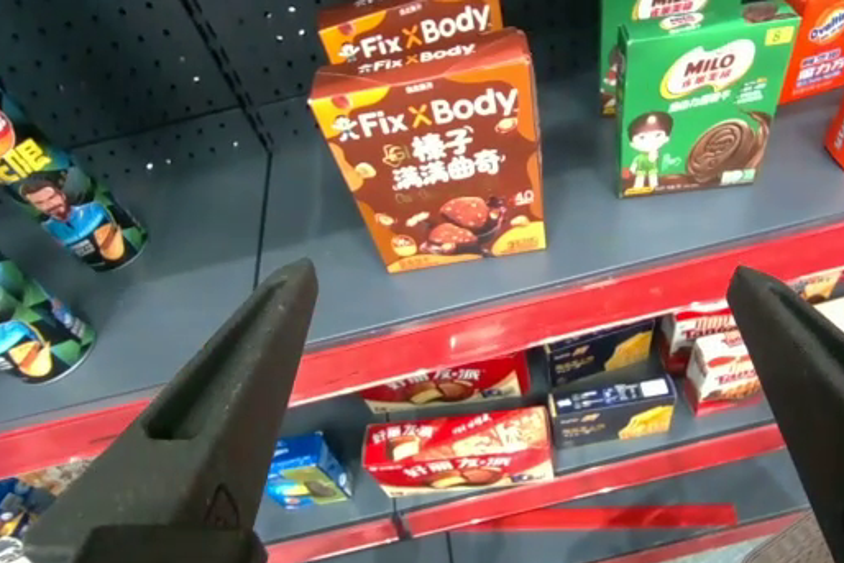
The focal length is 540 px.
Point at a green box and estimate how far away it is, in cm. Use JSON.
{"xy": [705, 58], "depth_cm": 36.9}
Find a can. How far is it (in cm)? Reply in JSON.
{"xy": [66, 197], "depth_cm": 45.9}
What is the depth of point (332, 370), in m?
0.419
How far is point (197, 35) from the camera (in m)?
0.513
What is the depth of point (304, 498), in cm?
74.8
